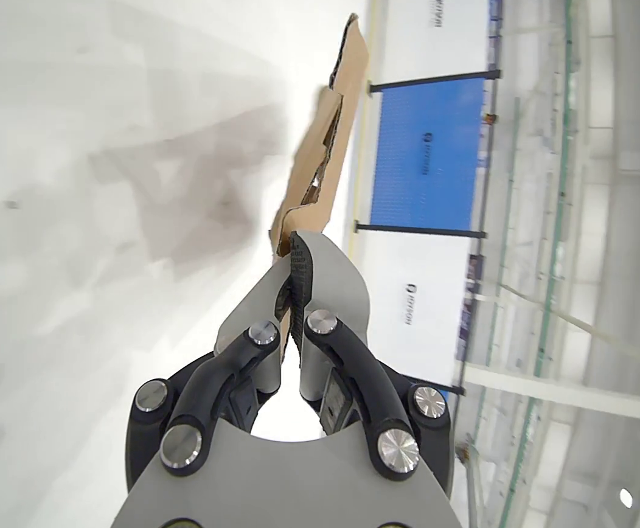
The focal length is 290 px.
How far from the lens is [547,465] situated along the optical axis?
464.7cm

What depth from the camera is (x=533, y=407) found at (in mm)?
4694

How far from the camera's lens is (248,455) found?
0.061m

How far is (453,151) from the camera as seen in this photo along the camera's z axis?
8.561ft

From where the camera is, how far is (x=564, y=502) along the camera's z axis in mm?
4563

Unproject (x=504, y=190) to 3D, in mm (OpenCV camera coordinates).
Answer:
(2628, -1056, 4207)

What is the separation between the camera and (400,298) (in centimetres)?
297.4

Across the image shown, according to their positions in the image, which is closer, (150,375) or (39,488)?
(39,488)

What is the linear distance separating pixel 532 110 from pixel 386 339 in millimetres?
3709

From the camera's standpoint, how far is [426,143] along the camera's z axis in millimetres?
2699

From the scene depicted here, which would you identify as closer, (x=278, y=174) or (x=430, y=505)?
(x=430, y=505)

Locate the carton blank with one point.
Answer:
(326, 165)

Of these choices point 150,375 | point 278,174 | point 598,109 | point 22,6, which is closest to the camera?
point 22,6

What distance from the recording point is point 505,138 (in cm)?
403.2

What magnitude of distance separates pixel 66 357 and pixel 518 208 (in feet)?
16.653

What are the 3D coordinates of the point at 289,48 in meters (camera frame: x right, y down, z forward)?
(-0.035, -0.228, 0.289)

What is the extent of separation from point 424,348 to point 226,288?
9.645 ft

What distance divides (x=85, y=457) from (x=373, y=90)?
10.786 ft
